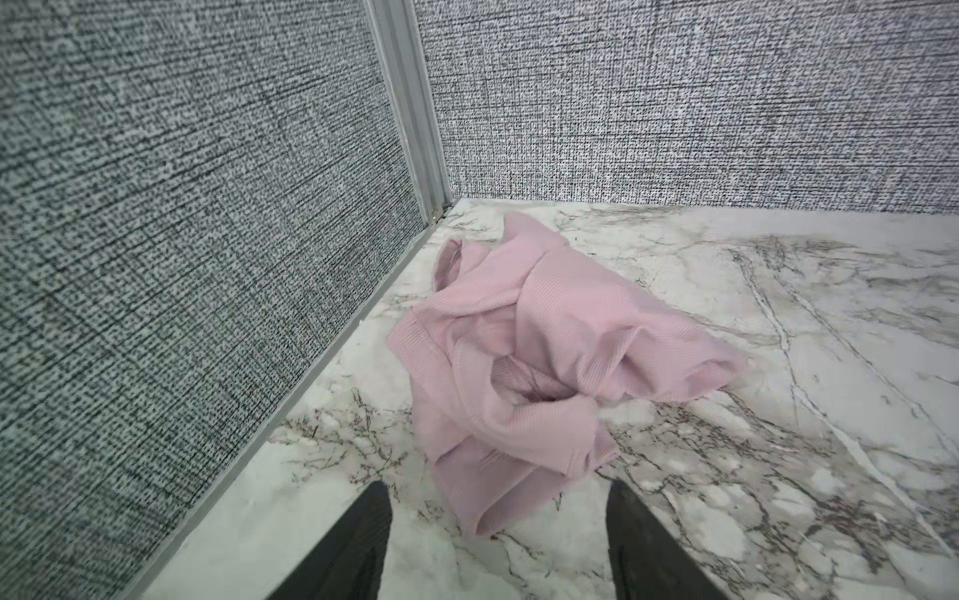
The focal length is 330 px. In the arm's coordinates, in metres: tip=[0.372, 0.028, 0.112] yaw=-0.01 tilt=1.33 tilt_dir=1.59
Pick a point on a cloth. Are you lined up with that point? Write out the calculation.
Cloth: pixel (535, 353)
Spot straight below the gripper: below the picture
Gap right in the picture ≈ 0.023 m
Gap up in the picture ≈ 0.110 m
Picture right, in the arm's axes = (cos(yaw), sin(yaw)) = (cos(-0.01), sin(-0.01)) = (1.000, -0.010)
Picture up, in the arm's axes = (-sin(yaw), cos(yaw)) = (0.010, 1.000)
Move = gap right · picture right + gap up · picture up = 0.023 · (1.000, -0.010) + 0.110 · (0.010, 1.000) = (0.024, 0.110) m
Goal = tip + move = (0.372, 0.028) + (0.024, 0.110) = (0.396, 0.138) m
Distance to move = √(0.024² + 0.110²) = 0.113 m
Lined up (within 0.02 m)? 0.113 ≥ 0.02, so no
